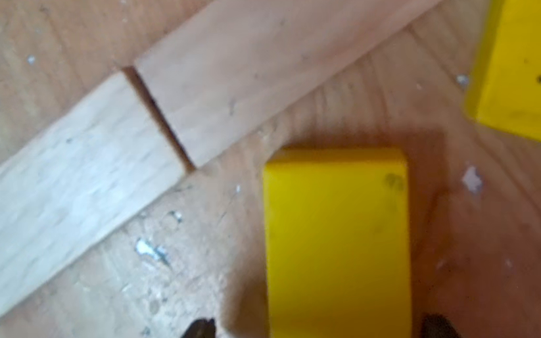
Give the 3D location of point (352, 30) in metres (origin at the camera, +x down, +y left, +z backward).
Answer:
(-0.025, -0.016, -0.081)

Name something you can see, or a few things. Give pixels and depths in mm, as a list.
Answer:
- yellow block (337, 287): 90 mm

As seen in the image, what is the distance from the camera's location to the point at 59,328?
12.4 cm

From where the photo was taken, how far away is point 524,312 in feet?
0.32

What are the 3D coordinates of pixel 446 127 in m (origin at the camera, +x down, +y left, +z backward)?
(-0.009, -0.039, -0.093)

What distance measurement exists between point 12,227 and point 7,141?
0.02 m

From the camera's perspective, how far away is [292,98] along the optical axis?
0.09m

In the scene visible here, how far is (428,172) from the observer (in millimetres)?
96

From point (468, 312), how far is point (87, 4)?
10.9 cm

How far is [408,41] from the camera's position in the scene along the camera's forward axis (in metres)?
0.09

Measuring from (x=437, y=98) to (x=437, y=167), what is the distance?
0.01 m

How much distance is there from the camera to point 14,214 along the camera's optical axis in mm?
103

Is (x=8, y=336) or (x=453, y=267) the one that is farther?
(x=8, y=336)

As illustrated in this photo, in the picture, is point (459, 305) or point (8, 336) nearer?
point (459, 305)

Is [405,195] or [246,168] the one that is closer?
[405,195]

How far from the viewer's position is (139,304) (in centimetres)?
11.8

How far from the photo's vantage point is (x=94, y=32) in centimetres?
10.5
